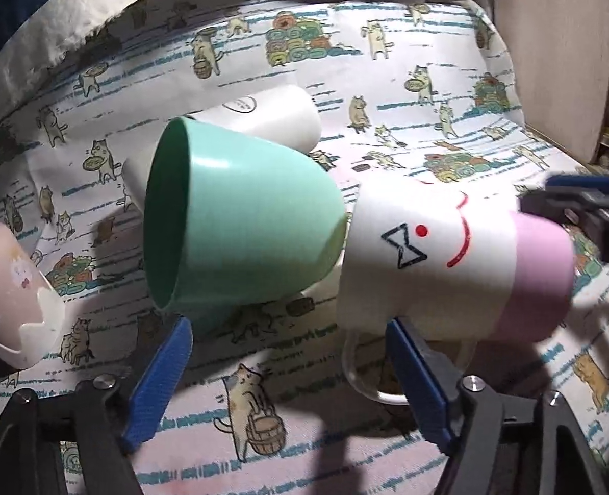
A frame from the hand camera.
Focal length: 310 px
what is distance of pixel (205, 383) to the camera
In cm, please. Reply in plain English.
Its depth is about 15.2 centimetres.
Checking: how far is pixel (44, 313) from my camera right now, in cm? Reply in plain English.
Depth: 16.8 centimetres.
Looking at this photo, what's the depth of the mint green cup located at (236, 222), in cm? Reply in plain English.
It's roughly 11.4 centimetres from the lens.
